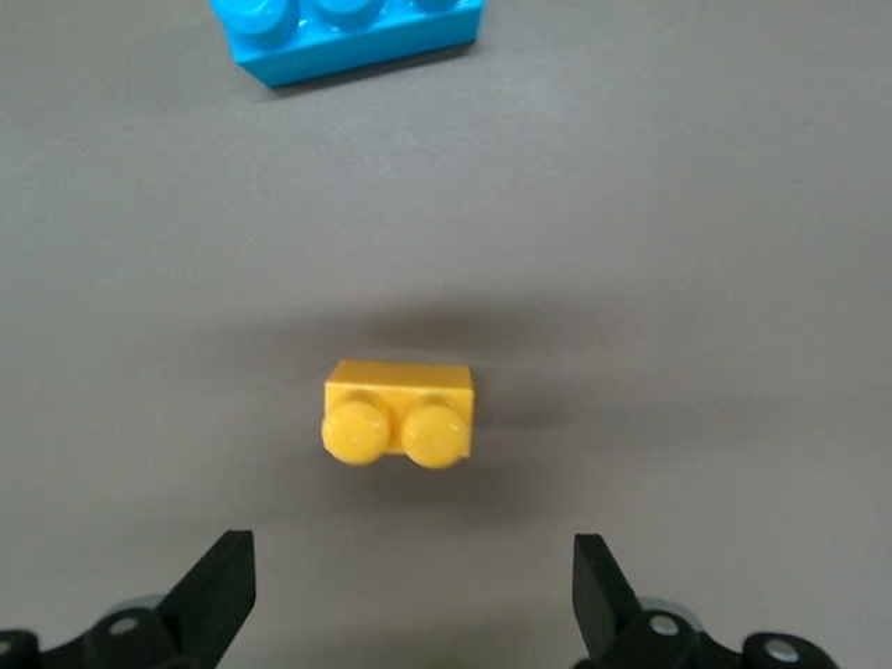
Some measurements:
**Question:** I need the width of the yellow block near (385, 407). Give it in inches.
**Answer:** 1.7

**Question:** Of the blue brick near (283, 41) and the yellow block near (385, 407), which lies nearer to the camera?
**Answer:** blue brick

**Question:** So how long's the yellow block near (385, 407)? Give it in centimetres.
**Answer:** 6.1

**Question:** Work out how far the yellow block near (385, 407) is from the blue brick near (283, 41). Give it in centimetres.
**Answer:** 14.3

